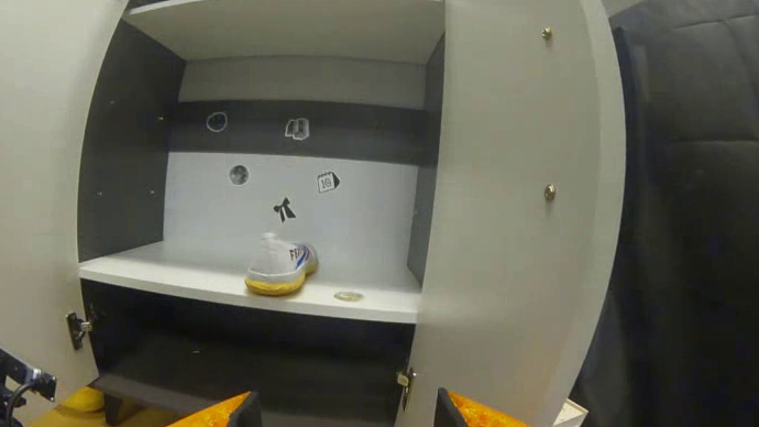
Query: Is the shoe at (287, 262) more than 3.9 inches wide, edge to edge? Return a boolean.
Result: False
